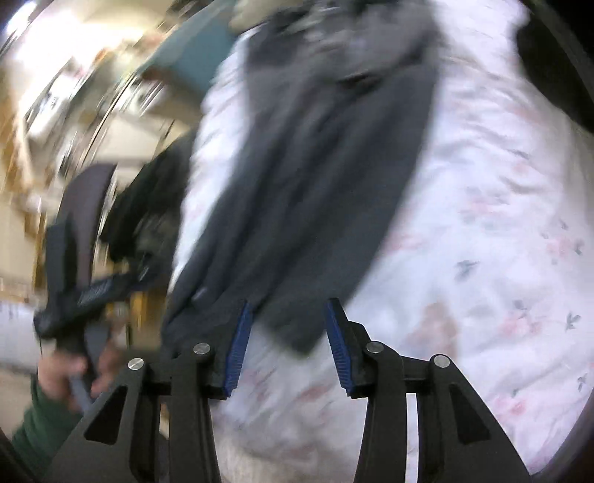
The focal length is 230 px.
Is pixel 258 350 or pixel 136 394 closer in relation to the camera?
pixel 136 394

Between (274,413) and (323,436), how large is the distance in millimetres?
50

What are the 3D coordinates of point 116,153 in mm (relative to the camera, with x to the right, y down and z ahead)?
(-1754, -952, 1702)

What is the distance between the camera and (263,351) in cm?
19.3

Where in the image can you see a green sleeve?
[40,427]

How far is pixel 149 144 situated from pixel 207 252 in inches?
99.13

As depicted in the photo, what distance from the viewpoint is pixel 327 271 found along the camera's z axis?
183 mm

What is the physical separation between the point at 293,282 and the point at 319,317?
0.038 meters

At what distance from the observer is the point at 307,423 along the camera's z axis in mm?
150

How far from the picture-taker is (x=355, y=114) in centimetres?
19.7

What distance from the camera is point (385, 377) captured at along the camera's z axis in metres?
0.062

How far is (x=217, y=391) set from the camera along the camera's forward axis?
0.208 feet

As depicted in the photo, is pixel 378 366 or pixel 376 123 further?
pixel 376 123

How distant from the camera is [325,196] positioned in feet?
0.641

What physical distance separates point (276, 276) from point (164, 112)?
0.849m

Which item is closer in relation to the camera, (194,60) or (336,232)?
(336,232)

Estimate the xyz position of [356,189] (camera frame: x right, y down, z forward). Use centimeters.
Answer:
(5.9, -5.0, 19.0)

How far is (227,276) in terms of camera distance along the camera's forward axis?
0.717 ft
